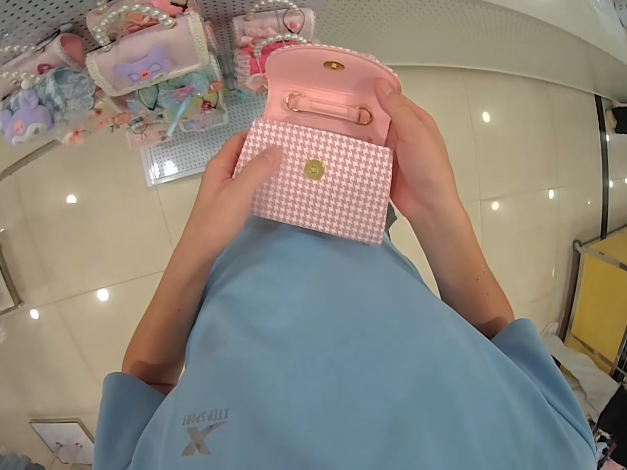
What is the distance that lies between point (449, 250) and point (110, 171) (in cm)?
140.2

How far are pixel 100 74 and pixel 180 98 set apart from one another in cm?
21.6

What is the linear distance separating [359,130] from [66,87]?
14.93 inches

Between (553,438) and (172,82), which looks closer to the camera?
(553,438)

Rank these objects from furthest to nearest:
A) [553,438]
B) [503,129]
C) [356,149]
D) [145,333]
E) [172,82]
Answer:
[503,129] → [172,82] → [145,333] → [356,149] → [553,438]

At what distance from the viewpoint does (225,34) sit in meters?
0.573

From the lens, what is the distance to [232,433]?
0.167 m

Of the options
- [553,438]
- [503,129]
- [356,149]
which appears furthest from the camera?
[503,129]

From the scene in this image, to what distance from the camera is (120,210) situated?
4.012 ft

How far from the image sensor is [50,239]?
1232 millimetres

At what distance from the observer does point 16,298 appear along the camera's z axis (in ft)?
3.950

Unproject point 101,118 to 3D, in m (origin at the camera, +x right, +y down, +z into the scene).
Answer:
(-0.395, -0.238, 0.474)

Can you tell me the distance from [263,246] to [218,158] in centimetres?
10.4

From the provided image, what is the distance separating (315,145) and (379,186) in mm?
66

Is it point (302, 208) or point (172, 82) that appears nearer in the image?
point (302, 208)

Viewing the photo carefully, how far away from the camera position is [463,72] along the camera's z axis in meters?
1.454

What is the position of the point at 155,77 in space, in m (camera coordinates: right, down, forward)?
(-0.189, -0.203, 0.322)

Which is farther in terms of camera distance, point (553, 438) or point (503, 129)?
point (503, 129)

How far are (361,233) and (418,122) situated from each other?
4.48 inches

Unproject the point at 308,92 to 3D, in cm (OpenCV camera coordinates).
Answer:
(-0.3, -13.9, 28.4)

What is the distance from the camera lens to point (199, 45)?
318mm

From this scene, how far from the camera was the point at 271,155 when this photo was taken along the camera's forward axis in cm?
26.6

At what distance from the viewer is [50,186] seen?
1.176m
